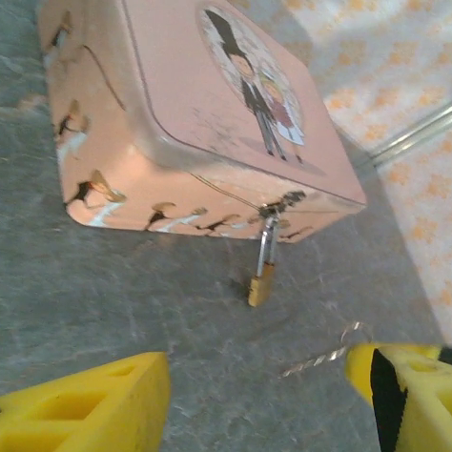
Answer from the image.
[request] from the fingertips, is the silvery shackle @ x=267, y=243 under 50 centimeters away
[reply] Yes
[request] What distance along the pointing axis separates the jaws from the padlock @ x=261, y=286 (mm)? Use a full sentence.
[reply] The approach-axis offset between the TCP and the padlock @ x=261, y=286 is 166 millimeters.
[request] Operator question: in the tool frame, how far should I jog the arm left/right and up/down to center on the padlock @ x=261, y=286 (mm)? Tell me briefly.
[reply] Go 6 millimeters left and 89 millimeters down.
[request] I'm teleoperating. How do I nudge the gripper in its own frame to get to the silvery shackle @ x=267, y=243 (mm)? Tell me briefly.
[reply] Go 2 millimeters left, 58 millimeters down and 176 millimeters forward.
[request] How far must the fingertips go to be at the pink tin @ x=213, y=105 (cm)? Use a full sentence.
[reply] Right now, the pink tin @ x=213, y=105 is 15.9 centimeters from the gripper tips.
